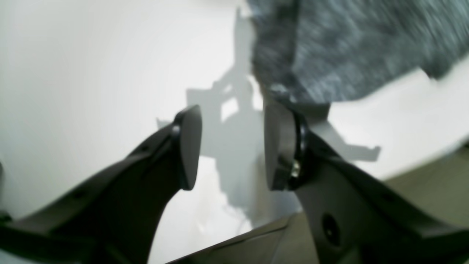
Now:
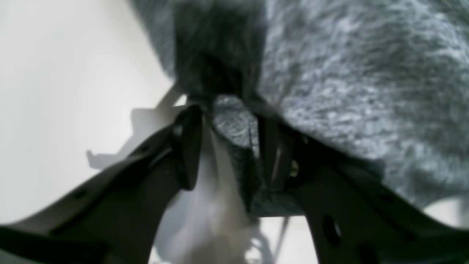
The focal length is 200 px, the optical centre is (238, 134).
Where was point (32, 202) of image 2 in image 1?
hidden
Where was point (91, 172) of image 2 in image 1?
hidden
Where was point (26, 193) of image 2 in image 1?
hidden
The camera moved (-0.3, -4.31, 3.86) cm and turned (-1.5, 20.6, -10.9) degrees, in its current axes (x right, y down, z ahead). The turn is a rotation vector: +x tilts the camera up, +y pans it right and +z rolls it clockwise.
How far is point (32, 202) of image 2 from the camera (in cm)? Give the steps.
In image 1: hidden, so can't triangulate
Depth ≈ 13.7 cm
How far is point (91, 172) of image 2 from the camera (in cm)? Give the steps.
In image 1: hidden, so can't triangulate
Depth ≈ 12.7 cm
